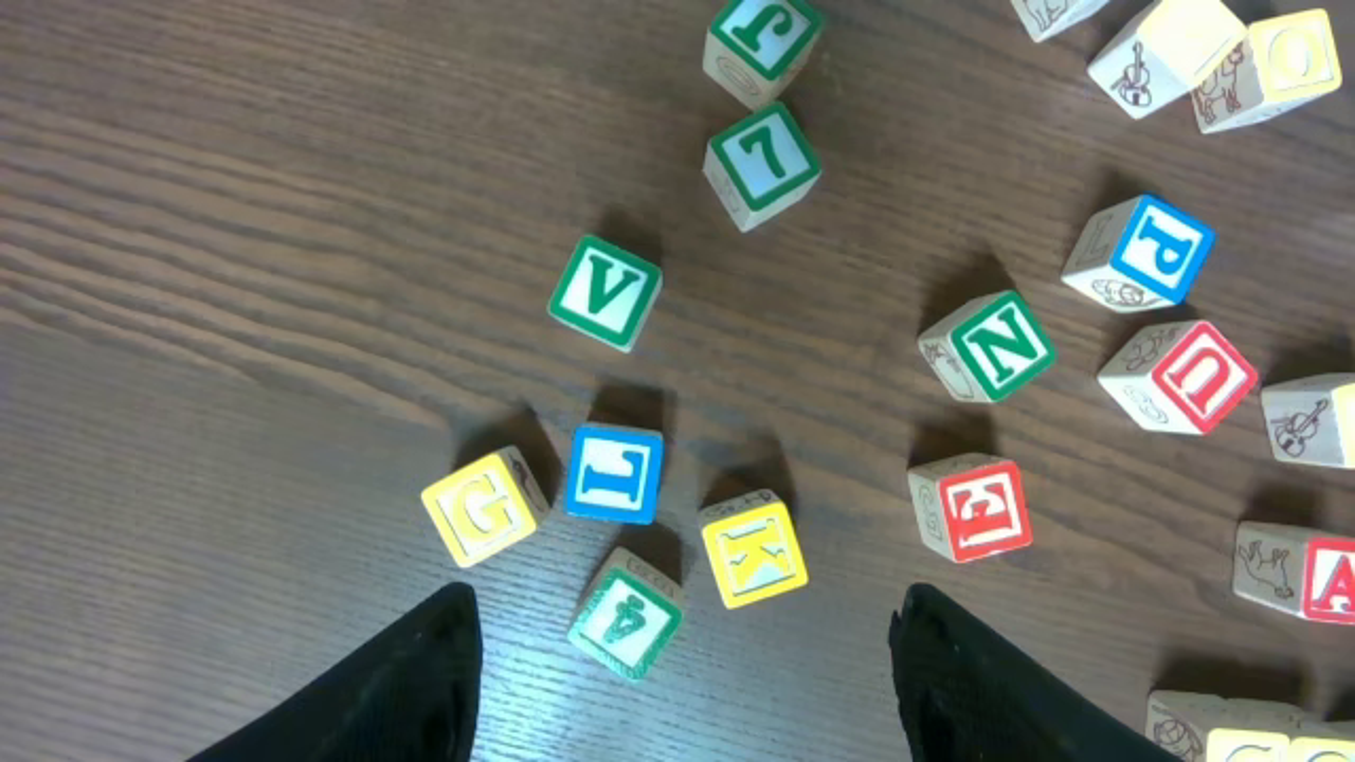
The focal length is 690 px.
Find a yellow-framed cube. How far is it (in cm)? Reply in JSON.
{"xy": [754, 553], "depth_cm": 23.4}
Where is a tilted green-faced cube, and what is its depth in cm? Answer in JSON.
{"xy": [627, 621], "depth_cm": 23.3}
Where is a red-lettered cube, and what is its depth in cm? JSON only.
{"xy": [974, 509], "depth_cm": 23.7}
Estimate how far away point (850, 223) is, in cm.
26.7
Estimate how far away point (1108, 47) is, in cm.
25.9
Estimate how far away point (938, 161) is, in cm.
26.8
